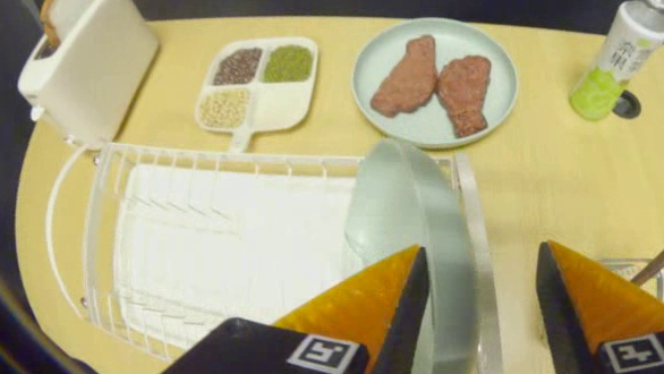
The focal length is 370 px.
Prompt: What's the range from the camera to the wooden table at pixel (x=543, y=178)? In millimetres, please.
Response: 360 millimetres.

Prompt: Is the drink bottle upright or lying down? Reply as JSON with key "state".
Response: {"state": "upright"}

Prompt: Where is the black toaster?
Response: The toaster is white; it's at the top left.

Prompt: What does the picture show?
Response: A gripper reaches over a light wooden table with a white wire dish rack holding a pale green plate, a plate of meat, a divided dish of beans and grains, a toaster and a drink bottle.

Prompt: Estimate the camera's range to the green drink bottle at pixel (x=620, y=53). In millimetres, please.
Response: 254 millimetres.

